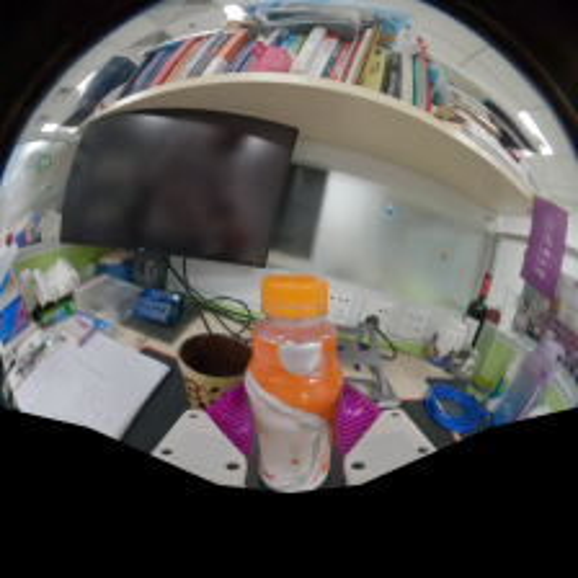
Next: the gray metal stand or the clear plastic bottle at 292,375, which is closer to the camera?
clear plastic bottle
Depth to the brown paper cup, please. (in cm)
27.5
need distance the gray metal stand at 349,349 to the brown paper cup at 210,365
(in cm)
28.6
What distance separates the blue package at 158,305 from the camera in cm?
42.6
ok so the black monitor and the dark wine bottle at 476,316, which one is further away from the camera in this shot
dark wine bottle
